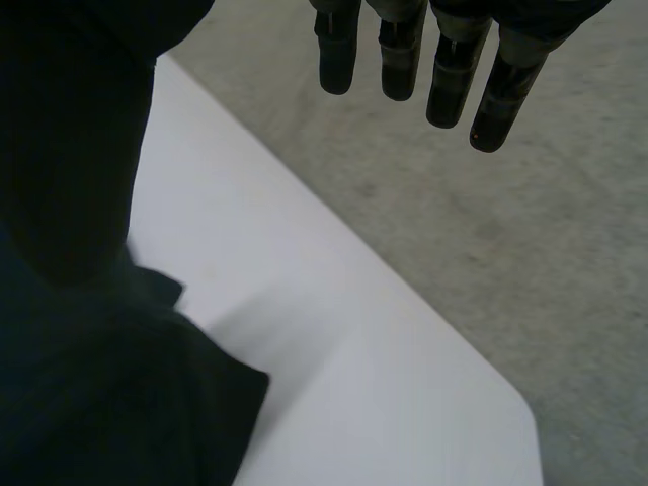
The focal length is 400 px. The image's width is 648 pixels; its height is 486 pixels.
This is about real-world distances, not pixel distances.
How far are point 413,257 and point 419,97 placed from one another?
0.845 ft

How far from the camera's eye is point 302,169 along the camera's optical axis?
0.720m

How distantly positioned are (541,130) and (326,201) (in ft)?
1.147

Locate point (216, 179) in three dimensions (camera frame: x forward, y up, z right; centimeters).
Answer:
(53.3, 8.0, -13.9)

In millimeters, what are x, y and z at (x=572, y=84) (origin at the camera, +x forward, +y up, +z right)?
(530, 208, 338)

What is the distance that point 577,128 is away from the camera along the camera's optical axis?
0.539m

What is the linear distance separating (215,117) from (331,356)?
46.9 centimetres

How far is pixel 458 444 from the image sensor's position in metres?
0.457

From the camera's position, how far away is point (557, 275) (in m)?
0.594

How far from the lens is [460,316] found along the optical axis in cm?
67.1

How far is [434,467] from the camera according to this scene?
0.407 meters

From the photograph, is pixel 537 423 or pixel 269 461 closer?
pixel 269 461

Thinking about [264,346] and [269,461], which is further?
[264,346]

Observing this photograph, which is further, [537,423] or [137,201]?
[537,423]

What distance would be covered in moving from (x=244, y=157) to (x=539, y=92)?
17.38 inches

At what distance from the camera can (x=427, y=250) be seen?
66.5cm

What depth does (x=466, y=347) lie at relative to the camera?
25.73 inches

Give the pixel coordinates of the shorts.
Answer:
(92, 406)
